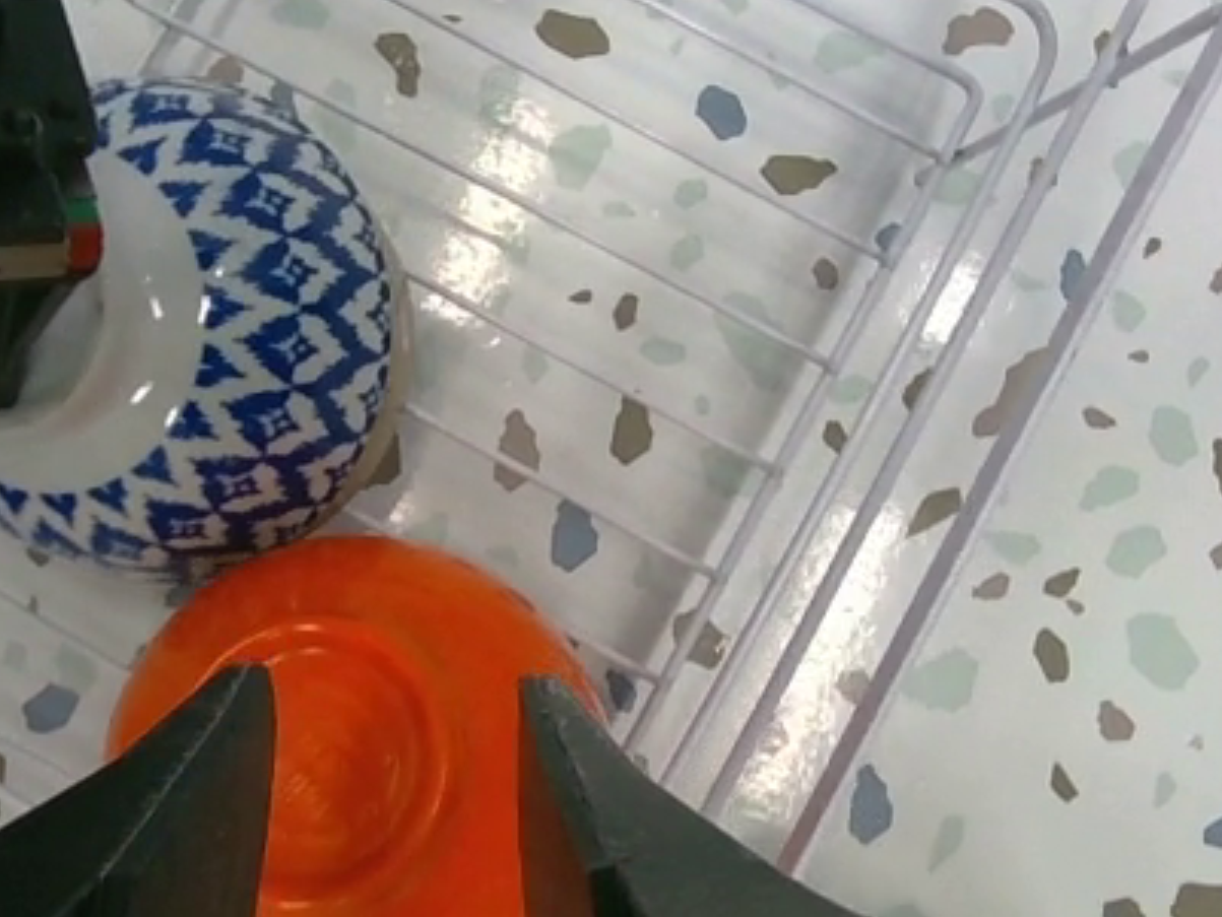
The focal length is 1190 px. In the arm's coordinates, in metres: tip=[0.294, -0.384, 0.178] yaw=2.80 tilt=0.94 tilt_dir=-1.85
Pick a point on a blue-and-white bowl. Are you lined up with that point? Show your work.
Blue-and-white bowl: at (227, 339)
Spot straight below the gripper: (440, 671)
Error right in the image ≈ -0.042 m
Error up in the image ≈ 0.064 m
Image right, in the arm's axes = (cos(yaw), sin(yaw)) = (cos(2.80), sin(2.80)) = (-0.942, 0.335)
Image up, in the arm's axes = (-sin(yaw), cos(yaw)) = (-0.335, -0.942)
Move = error right · image right + error up · image up = -0.042 · (-0.942, 0.335) + 0.064 · (-0.335, -0.942) = (0.018, -0.074) m
Target = tip + move = (0.294, -0.384) + (0.018, -0.074) = (0.312, -0.458) m
Length of the move = √(0.018² + (-0.074)²) = 0.076 m
Lined up (within 0.02 m)? 0.076 ≥ 0.02, so no
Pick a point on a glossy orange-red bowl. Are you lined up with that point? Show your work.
Glossy orange-red bowl: at (348, 796)
Spot straight below the gripper: (440, 671)
Error right in the image ≈ -0.015 m
Error up in the image ≈ -0.021 m
Image right, in the arm's axes = (cos(yaw), sin(yaw)) = (cos(2.80), sin(2.80)) = (-0.942, 0.335)
Image up, in the arm's axes = (-sin(yaw), cos(yaw)) = (-0.335, -0.942)
Move = error right · image right + error up · image up = -0.015 · (-0.942, 0.335) + (-0.021) · (-0.335, -0.942) = (0.021, 0.015) m
Target = tip + move = (0.294, -0.384) + (0.021, 0.015) = (0.315, -0.369) m
Length of the move = √(0.021² + 0.015²) = 0.026 m
Lined up (within 0.02 m)? 0.026 ≥ 0.02, so no
